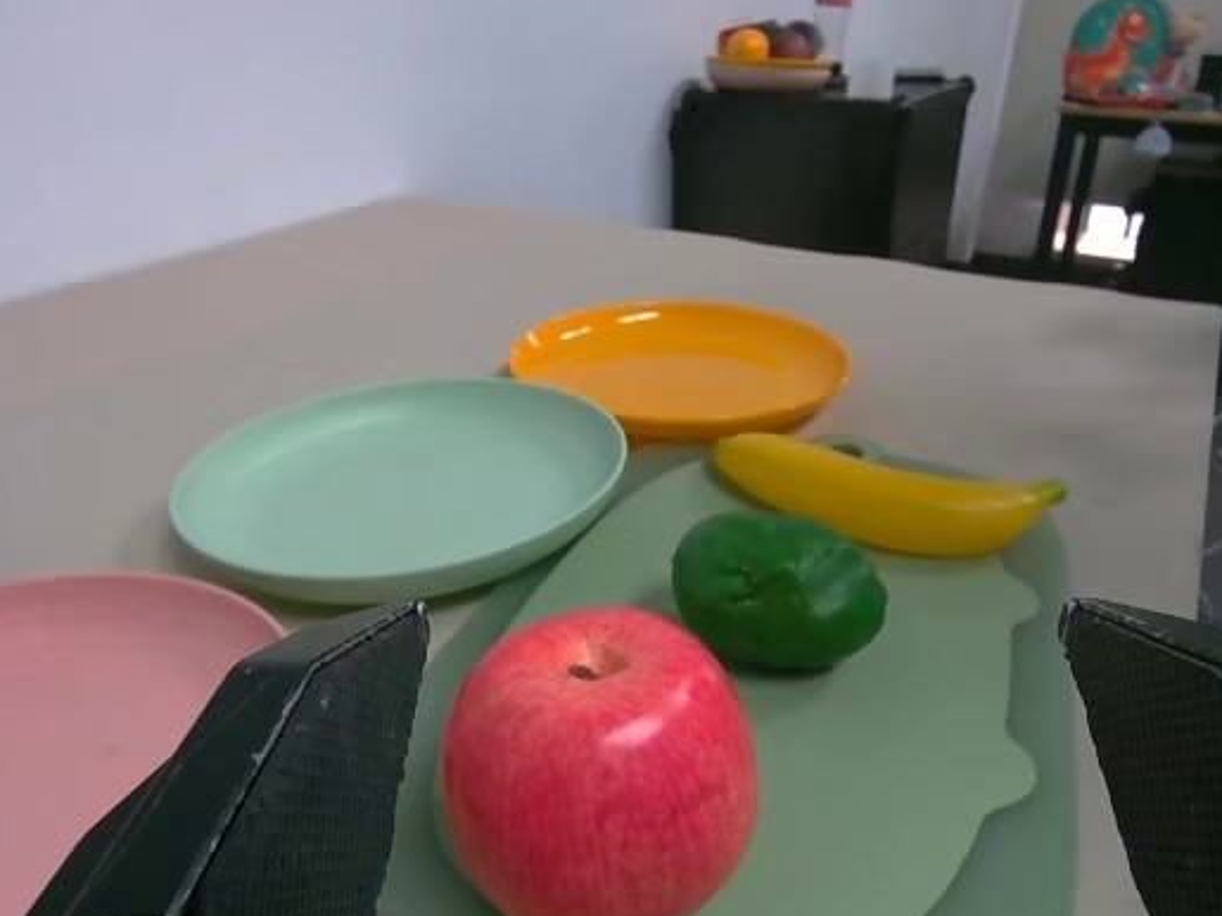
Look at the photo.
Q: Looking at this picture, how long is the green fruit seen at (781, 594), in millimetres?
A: 70 millimetres.
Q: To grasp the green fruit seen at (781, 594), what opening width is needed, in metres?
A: 0.050 metres.
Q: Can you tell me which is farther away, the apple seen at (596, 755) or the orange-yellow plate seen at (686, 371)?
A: The orange-yellow plate.
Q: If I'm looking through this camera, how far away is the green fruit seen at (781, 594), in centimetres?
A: 29.8 centimetres.
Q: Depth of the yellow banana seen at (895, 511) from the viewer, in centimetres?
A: 38.1 centimetres.
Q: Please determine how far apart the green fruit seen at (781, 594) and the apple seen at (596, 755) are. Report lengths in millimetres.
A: 114 millimetres.
